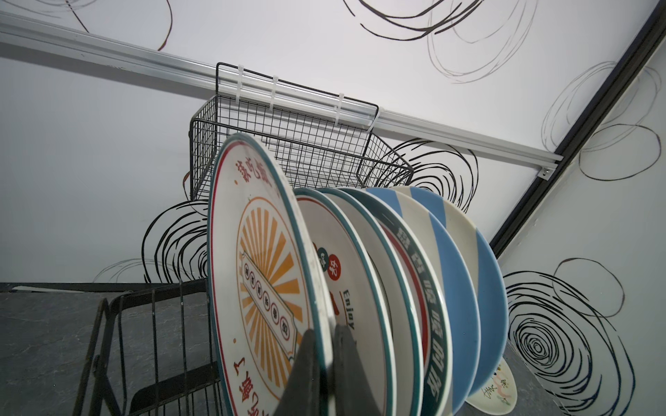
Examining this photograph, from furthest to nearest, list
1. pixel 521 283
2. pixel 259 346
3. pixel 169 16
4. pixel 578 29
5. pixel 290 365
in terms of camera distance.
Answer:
pixel 521 283
pixel 578 29
pixel 169 16
pixel 259 346
pixel 290 365

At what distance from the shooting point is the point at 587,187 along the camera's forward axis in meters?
0.54

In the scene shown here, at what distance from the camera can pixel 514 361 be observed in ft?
1.87

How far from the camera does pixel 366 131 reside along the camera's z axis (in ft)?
1.39

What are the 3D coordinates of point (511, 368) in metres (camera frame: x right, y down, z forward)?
(0.440, 0.357, 0.550)

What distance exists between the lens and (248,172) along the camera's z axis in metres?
0.15

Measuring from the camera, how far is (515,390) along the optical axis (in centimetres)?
48.5

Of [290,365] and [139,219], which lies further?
[139,219]

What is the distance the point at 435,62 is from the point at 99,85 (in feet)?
1.78

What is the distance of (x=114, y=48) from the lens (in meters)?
0.30

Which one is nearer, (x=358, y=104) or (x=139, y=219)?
(x=358, y=104)

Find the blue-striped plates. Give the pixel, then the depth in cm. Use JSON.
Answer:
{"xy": [461, 274], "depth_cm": 16.0}

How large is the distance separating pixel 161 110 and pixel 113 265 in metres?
0.34

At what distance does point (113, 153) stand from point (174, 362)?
34.9 cm

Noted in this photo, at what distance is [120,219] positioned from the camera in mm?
453

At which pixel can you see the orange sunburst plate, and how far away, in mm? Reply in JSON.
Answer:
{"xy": [259, 274], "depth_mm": 162}

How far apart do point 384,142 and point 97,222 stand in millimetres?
578

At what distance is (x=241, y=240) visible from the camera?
17.8cm

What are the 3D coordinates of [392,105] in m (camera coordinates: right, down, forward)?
(0.127, -0.180, 0.441)
